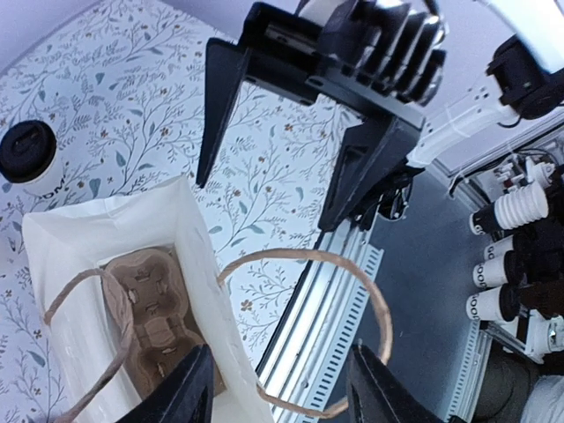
How far does the coffee at (26, 152) lie from the point of view of this shot (cm)?
=> 27.2 centimeters
Say the depth of pixel (415, 302). Answer in cm.
=> 54.9 centimeters
If I'm looking through this camera, how far away is pixel (250, 90) (cm)?
=> 57.3 centimeters
Find the distance between the coffee at (26, 152) and pixel (146, 146). Answer in cm.
=> 20.8 centimeters
Please report the distance between the lens and pixel (146, 146). Answer in cm.
=> 45.7 centimeters
Based on this photo, what's the distance between pixel (250, 90) and pixel (329, 358) (cm)?
=> 52.0 centimeters
What depth does the camera see pixel (404, 181) at (cm)?
=> 48.4 centimeters
